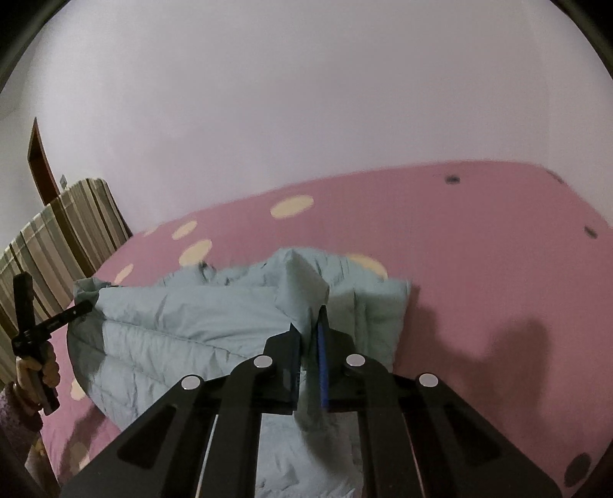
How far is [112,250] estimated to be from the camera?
37.58 inches

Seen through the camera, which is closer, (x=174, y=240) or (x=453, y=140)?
(x=453, y=140)

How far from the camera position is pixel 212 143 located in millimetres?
706

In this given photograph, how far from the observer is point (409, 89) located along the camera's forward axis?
48.8cm

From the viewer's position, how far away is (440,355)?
19.1cm

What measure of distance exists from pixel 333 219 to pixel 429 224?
18.3cm

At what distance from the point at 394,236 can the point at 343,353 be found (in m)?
0.307

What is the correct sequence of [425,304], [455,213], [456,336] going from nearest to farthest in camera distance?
[456,336] < [425,304] < [455,213]

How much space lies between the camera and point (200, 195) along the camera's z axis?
83.6 centimetres

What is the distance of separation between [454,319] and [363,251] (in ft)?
0.574

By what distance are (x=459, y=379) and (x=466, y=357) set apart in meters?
0.025

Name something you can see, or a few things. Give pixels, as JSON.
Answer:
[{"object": "striped cushion", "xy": [72, 238]}]

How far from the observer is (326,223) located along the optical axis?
0.447 meters

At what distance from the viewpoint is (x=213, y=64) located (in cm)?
53.2

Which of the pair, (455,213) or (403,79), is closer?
(455,213)

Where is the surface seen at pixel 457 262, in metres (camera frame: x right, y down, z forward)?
(0.197, 0.009, 0.275)

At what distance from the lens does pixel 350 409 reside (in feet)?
0.203

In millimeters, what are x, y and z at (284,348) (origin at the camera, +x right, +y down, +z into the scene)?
(-10, 36, 86)
